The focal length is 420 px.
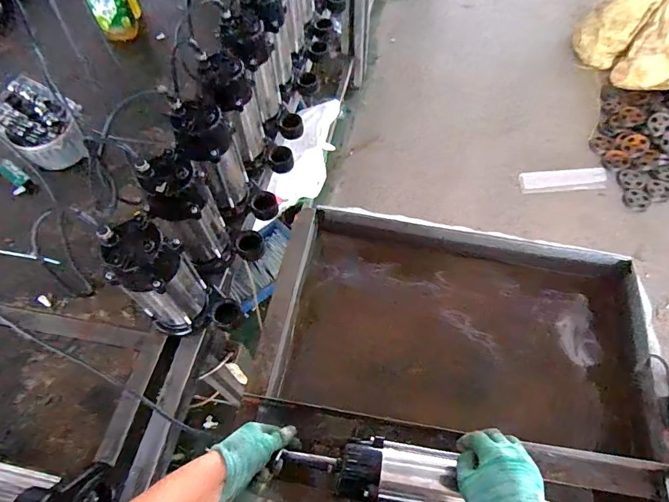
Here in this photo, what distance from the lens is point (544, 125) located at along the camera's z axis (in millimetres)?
2097

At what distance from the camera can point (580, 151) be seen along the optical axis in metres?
2.039

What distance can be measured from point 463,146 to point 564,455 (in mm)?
1728

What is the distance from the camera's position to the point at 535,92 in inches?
84.69

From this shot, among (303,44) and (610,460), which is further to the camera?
(303,44)

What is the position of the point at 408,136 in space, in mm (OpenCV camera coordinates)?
(383, -565, 2138)

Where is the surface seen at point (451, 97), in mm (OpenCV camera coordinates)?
(624, -789, 2225)

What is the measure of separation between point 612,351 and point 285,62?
38.58 inches

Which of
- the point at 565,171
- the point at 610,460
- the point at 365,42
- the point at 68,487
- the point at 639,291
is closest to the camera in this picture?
the point at 68,487

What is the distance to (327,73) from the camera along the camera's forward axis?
2.237 metres

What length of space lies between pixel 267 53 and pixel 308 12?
16.01 inches

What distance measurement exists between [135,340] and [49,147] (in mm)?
481

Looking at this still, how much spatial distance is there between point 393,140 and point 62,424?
182.5 cm

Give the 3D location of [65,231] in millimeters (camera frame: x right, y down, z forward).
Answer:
(-544, -34, 886)

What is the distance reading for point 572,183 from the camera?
191.8 cm

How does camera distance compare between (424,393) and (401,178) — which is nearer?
(424,393)

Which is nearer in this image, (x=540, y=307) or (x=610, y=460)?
(x=610, y=460)

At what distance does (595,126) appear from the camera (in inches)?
81.34

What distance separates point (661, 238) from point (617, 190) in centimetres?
28.6

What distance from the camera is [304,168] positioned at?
147.4 cm

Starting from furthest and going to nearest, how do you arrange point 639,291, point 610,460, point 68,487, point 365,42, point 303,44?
1. point 365,42
2. point 303,44
3. point 639,291
4. point 610,460
5. point 68,487

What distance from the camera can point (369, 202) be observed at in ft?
6.343

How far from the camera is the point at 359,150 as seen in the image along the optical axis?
2.055 meters
